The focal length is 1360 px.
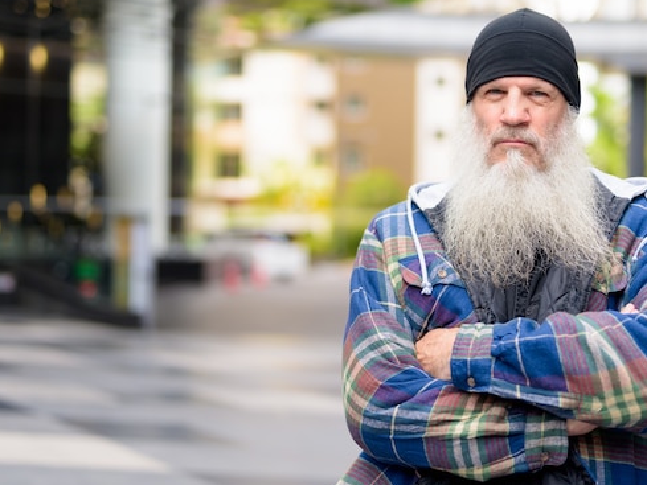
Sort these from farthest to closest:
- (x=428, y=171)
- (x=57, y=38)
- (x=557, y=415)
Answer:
1. (x=428, y=171)
2. (x=57, y=38)
3. (x=557, y=415)

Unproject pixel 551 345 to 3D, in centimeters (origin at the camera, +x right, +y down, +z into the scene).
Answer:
(37, 17, 220)

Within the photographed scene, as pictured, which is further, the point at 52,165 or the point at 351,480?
the point at 52,165

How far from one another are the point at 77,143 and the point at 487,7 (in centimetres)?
949

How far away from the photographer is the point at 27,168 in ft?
93.0

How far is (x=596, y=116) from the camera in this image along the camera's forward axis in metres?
69.7

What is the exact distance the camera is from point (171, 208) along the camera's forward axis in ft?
114

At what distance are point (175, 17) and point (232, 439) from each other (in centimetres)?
1505

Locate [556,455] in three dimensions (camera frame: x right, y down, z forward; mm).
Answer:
(379, 347, 2212)

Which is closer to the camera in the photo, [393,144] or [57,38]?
[57,38]

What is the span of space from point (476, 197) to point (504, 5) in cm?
2827

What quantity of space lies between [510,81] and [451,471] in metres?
0.68

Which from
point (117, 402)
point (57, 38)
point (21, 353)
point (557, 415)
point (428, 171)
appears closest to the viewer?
point (557, 415)

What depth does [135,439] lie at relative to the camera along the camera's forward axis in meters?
8.94

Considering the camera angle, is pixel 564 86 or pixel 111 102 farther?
pixel 111 102

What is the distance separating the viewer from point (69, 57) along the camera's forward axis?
28.7 metres

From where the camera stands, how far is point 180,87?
34.0 m

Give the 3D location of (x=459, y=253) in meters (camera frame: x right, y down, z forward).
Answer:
(0.24, 0.02, 2.40)

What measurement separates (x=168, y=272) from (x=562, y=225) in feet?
106

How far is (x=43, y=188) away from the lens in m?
28.4

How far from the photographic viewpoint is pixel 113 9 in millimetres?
22825

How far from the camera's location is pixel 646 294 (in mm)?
2320

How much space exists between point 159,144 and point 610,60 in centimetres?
1127
